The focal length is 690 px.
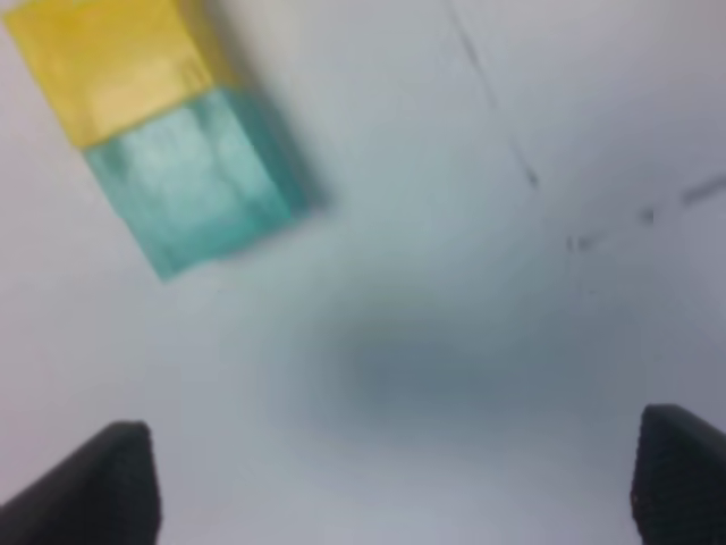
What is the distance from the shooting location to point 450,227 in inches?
8.16

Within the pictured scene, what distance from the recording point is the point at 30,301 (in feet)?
0.69

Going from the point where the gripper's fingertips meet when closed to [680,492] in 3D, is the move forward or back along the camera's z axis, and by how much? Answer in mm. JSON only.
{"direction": "back", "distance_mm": 23}

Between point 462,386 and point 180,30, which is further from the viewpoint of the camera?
point 462,386

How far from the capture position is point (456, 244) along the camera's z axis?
208 millimetres

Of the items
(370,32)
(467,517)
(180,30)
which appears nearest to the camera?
(180,30)

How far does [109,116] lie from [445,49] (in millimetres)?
92

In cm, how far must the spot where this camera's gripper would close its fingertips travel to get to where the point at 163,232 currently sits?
8.8

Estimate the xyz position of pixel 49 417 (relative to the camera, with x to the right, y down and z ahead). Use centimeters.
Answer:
(-9.9, 4.5, 21.9)

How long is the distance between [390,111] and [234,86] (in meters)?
0.04

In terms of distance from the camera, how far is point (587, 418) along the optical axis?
0.724ft

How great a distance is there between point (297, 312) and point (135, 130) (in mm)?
73

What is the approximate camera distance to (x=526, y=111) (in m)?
0.20

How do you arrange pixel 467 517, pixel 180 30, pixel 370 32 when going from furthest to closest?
pixel 467 517, pixel 370 32, pixel 180 30

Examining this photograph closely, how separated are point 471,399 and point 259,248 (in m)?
0.08

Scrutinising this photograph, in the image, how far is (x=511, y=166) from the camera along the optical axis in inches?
8.00

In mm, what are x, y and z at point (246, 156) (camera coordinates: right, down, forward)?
(-30, -29, 172)

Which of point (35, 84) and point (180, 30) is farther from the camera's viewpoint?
point (35, 84)

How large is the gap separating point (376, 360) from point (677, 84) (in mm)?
119

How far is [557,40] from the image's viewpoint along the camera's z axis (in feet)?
0.64

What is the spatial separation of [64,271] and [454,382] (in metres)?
0.12

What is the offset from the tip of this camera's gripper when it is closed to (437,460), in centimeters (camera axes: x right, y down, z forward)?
(2.1, 3.0, 10.4)

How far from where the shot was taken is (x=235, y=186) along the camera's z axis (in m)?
0.17

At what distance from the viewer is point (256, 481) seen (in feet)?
0.74

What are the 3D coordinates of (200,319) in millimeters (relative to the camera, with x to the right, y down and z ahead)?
(-51, 14, 213)

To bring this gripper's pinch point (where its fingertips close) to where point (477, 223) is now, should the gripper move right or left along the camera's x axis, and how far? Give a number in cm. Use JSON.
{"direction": "right", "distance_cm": 3.1}
